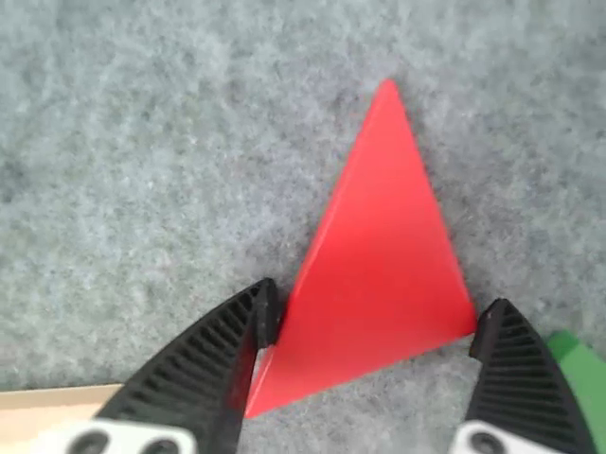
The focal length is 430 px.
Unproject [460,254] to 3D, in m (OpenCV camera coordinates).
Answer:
(0.040, 0.007, 0.116)

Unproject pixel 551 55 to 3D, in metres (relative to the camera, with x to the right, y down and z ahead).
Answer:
(0.058, -0.042, 0.104)

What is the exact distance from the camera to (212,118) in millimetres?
108

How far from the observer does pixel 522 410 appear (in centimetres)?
8.0

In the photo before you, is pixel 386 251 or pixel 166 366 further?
pixel 386 251

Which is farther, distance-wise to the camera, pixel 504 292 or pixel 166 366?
pixel 504 292

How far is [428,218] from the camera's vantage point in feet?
0.35

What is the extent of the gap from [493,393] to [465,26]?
0.08 meters

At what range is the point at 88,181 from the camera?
112 mm

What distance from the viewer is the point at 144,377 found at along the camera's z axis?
0.08 metres

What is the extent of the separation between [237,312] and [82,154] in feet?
0.19

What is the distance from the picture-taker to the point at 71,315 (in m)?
0.12

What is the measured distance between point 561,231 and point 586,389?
0.144ft

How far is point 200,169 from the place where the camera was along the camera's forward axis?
0.11 metres

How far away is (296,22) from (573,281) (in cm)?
10.0

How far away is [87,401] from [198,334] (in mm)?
52

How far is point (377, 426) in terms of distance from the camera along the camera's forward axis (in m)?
0.13

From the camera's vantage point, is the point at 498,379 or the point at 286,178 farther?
the point at 286,178

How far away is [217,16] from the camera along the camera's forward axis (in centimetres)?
10.2

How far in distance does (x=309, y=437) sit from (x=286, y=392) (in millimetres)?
22

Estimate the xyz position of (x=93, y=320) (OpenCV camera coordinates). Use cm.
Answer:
(-6.2, 2.6, 12.1)
